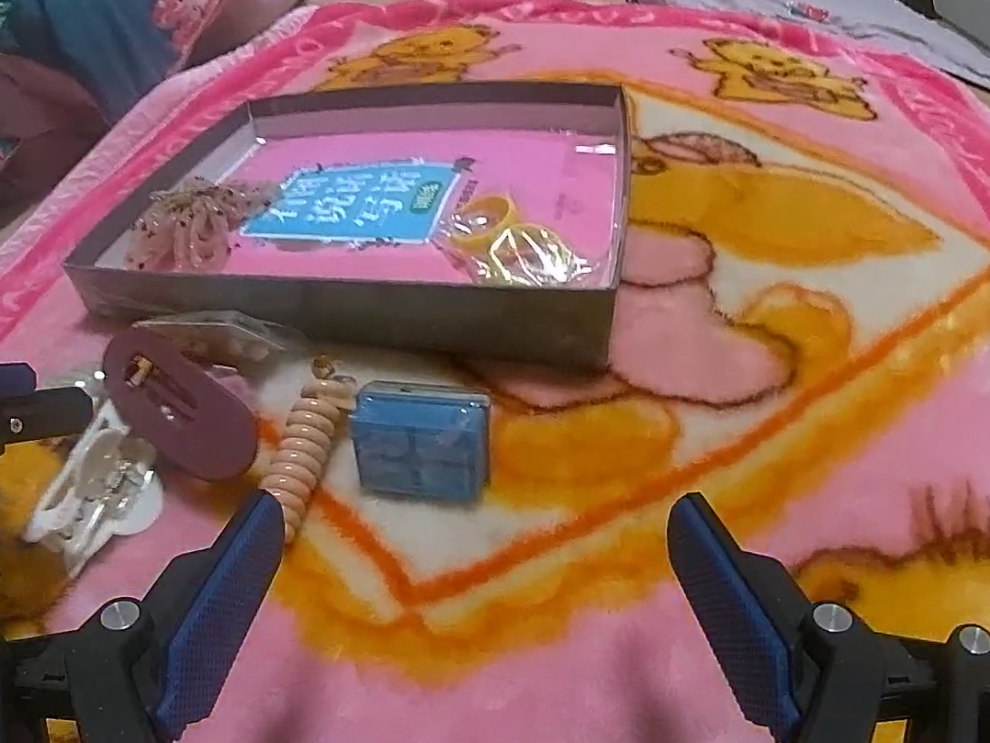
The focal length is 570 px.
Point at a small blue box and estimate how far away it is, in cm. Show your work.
Position in the image: (421, 446)
Endpoints: (351, 436), (489, 451)
Apparent size = √((489 − 351)² + (451 − 436)²) = 139 px
True size ≈ 4.4 cm
Distance from the camera = focal length × true size ÷ apparent size = 570 × 4.4 ÷ 139 = 18.0 cm
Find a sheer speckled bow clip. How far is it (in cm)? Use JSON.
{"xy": [186, 222], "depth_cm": 29.0}
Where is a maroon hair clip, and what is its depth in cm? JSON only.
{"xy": [186, 414], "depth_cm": 18.0}
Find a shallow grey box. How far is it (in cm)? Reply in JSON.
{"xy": [333, 315], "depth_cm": 23.0}
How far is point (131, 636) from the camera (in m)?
0.065
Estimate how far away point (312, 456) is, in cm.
18.9
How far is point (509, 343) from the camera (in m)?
0.221
